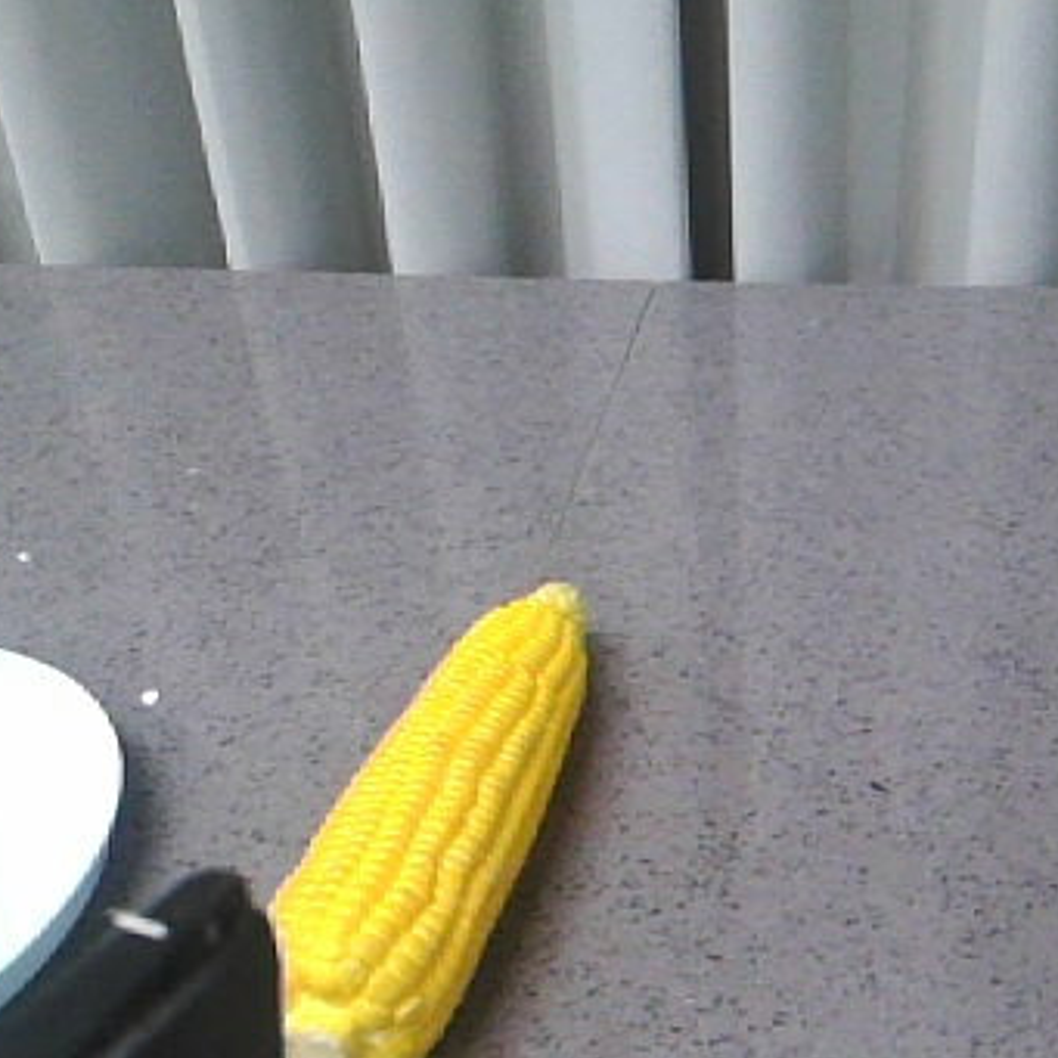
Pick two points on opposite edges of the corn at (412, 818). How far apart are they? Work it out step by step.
Real span ~ 4.7 cm
Edges: (347, 786), (516, 871)
Span in the image = sqrt((516 - 347)**2 + (871 - 786)**2) = 189 px
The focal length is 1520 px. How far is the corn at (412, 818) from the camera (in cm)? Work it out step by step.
Depth = focal length * real span / span in the image = 1520 * 4.7 / 189 = 37.8 cm
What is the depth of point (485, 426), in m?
0.640
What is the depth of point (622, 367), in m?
0.680
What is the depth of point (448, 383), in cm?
67.5
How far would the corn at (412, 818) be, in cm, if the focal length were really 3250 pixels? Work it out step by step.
Depth = focal length * real span / span in the image = 3250 * 4.7 / 189 = 80.8 cm
